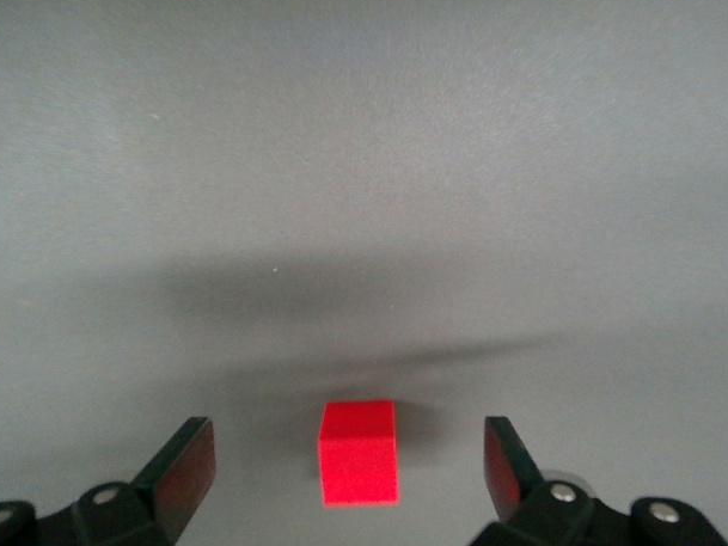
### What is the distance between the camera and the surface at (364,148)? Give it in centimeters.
21.3

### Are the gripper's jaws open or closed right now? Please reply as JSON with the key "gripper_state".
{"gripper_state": "open"}

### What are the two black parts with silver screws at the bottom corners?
They are the fingers of a gripper.

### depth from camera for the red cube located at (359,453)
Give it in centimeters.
20.4

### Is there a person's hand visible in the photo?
No, there is no person's hand in view.

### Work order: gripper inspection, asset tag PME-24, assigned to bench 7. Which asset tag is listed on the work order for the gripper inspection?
The asset tag listed is PME-24.

